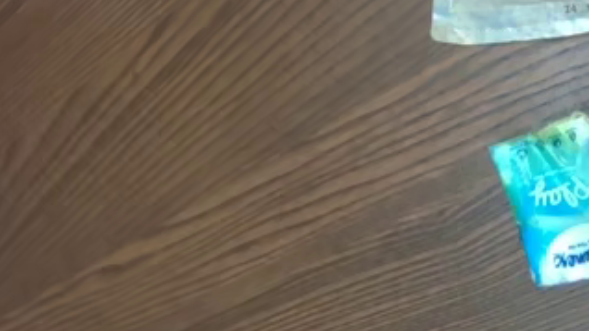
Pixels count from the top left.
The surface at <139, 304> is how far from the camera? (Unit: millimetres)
458mm
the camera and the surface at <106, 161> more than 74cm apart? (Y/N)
N
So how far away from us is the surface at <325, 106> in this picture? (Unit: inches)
14.1in
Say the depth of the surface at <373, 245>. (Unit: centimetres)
34.9cm
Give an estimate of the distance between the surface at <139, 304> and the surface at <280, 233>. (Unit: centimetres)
13.9cm
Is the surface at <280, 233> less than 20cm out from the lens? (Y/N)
N
